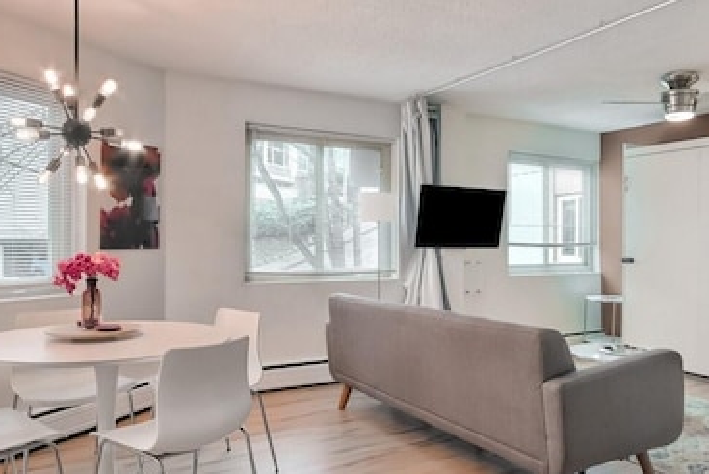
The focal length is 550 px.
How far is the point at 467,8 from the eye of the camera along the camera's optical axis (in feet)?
10.4

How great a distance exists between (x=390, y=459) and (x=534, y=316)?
3555 mm

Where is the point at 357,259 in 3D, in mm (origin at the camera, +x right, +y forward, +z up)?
(33, 5240, -210)

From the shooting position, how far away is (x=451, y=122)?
18.4ft

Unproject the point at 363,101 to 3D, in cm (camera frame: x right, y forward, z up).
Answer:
(9, 523, 128)

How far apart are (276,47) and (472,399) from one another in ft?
8.58

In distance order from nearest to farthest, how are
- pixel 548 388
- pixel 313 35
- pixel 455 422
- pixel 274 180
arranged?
pixel 548 388 → pixel 455 422 → pixel 313 35 → pixel 274 180

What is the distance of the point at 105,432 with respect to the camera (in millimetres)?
2294

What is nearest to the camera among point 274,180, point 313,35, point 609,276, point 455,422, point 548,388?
point 548,388

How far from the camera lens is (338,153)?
5.17 meters

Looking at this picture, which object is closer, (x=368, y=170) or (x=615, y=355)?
(x=615, y=355)

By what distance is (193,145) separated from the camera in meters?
4.46

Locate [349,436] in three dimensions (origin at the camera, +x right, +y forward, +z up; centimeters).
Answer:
(-3, 355, -128)

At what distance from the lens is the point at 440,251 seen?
5267 mm

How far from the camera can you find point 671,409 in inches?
108

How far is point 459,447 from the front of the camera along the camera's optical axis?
3.34 m

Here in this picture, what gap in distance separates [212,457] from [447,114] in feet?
12.6

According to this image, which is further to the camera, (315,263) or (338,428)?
(315,263)

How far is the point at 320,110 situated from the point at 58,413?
309 centimetres

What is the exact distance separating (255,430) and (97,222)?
1795mm

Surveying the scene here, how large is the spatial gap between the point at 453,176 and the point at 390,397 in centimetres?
275

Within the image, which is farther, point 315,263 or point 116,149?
point 315,263

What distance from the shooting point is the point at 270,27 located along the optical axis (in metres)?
3.47
